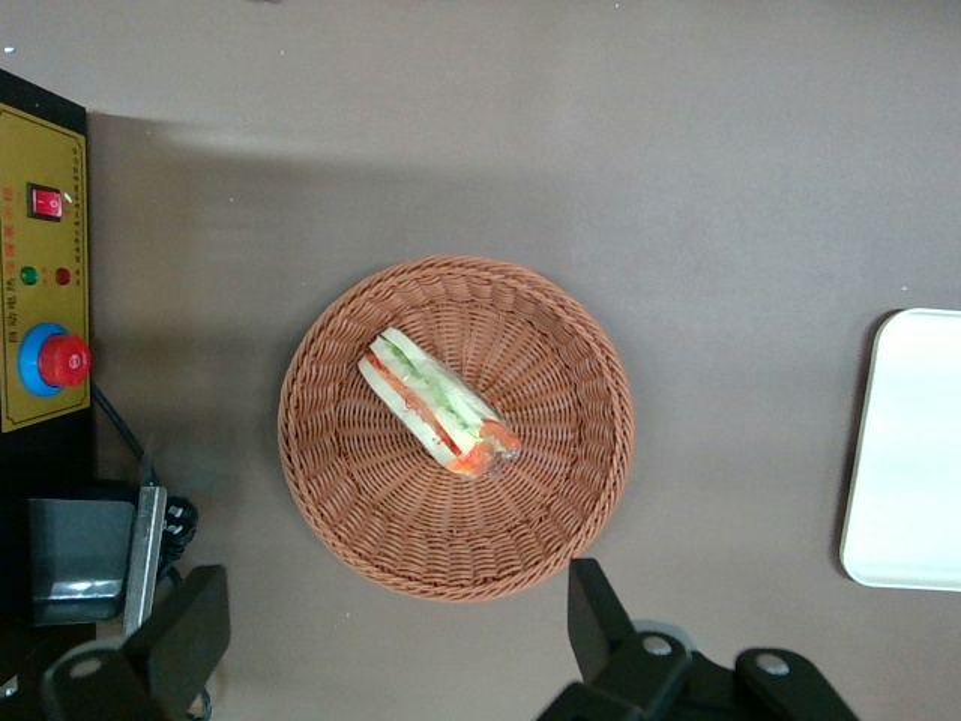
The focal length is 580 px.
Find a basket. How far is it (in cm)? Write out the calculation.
Pixel: (347, 509)
Endpoints: (278, 429), (634, 429)
Size in pixels = 634 - 278 = 356 px
Real size ≈ 29.4 cm
Depth = focal length * real size / size in pixels = 580 * 29.4 / 356 = 47.9 cm
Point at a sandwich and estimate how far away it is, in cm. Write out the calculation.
Pixel: (439, 404)
Endpoints: (410, 432), (461, 381)
Size in pixels = sqrt((461 - 410)^2 + (432 - 381)^2) = 72 px
Real size ≈ 5.4 cm
Depth = focal length * real size / size in pixels = 580 * 5.4 / 72 = 43.5 cm
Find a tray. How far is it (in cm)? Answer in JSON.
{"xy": [907, 449], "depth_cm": 54.1}
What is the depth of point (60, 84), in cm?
49.3
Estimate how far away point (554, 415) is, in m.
0.523
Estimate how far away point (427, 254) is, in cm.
51.5
